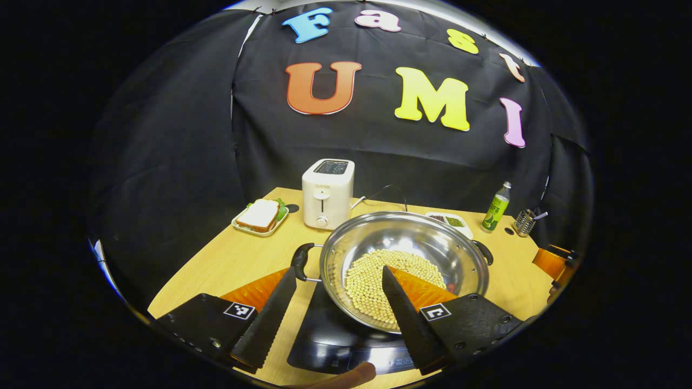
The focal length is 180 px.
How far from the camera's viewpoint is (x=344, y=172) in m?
0.447

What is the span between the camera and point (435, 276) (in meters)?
0.255

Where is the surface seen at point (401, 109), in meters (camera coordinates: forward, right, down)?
(0.582, 0.227, -0.399)

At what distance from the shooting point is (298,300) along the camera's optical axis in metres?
0.241

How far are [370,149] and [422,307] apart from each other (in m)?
0.667

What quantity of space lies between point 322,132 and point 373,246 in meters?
0.539

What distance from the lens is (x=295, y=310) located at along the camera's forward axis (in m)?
0.219

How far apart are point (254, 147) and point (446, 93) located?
0.862 m

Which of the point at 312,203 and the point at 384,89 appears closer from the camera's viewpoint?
the point at 312,203

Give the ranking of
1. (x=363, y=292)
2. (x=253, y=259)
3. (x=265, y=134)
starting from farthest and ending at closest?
(x=265, y=134) → (x=253, y=259) → (x=363, y=292)

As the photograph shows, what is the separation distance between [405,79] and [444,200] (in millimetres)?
630

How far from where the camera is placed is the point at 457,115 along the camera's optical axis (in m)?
0.538

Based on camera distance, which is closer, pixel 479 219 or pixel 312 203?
pixel 312 203

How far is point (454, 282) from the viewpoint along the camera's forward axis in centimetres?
22.6

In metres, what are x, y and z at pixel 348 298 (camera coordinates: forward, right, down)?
(0.213, 0.006, 0.167)

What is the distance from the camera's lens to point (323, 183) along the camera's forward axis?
0.390 metres

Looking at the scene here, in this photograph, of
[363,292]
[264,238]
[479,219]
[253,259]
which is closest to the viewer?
[363,292]

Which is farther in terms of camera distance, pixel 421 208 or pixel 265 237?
pixel 421 208

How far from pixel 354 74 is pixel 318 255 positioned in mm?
735

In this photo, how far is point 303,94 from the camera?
0.565 m

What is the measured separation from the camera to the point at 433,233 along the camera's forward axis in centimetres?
30.6

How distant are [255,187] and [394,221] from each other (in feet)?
2.149

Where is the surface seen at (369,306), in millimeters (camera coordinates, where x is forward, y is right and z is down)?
(200, 36, 177)
